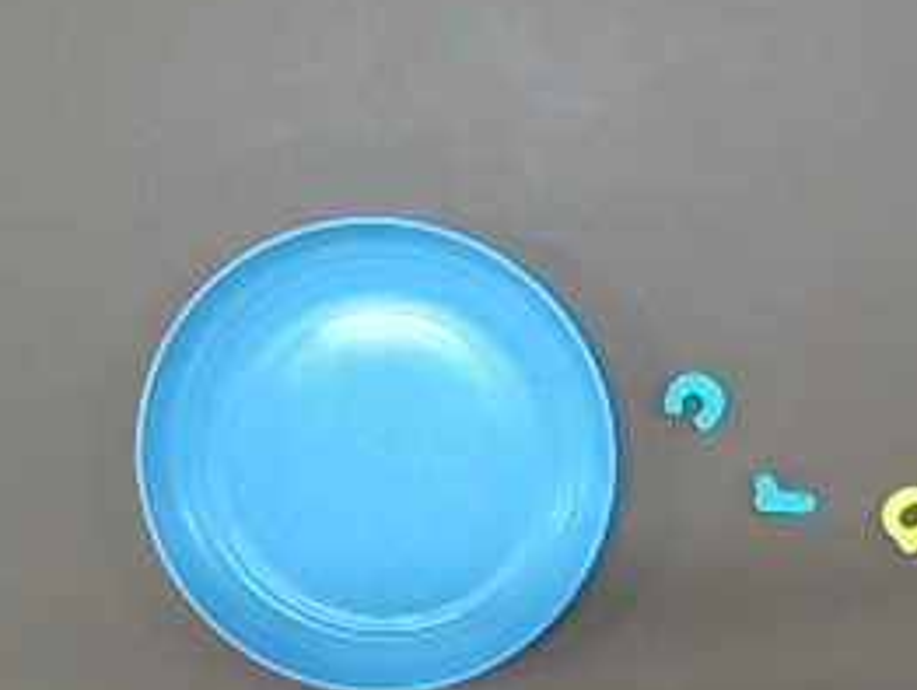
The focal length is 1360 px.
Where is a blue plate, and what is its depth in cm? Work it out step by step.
Pixel: (372, 429)
Edges: (138, 455), (614, 455)
Span in pixels = 614 - 138 = 476 px
Actual span ≈ 19.9 cm
Depth = focal length × actual span / span in pixels = 1360 × 19.9 / 476 = 56.9 cm
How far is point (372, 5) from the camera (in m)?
0.56
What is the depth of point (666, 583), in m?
0.59
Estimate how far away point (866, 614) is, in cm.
58.5
